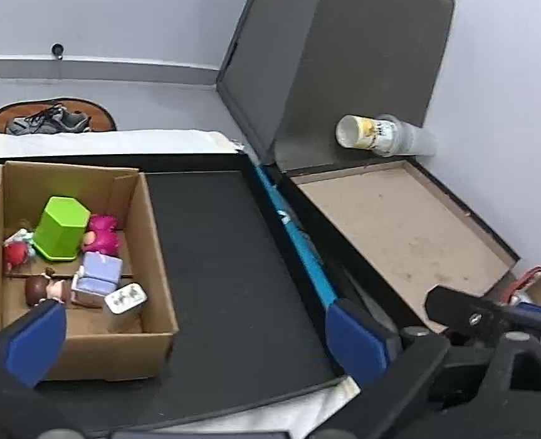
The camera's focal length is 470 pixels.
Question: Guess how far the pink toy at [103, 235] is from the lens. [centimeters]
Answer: That's 48.1 centimeters.

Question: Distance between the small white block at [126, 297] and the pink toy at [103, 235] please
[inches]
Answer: approx 3.7 inches

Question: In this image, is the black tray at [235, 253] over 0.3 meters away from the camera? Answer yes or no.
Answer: Yes.

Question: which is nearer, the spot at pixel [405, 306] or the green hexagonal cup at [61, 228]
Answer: That's the green hexagonal cup at [61, 228].

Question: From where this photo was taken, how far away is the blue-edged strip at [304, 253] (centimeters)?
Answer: That's 64.2 centimeters.

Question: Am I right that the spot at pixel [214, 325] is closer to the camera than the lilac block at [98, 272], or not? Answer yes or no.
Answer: No.

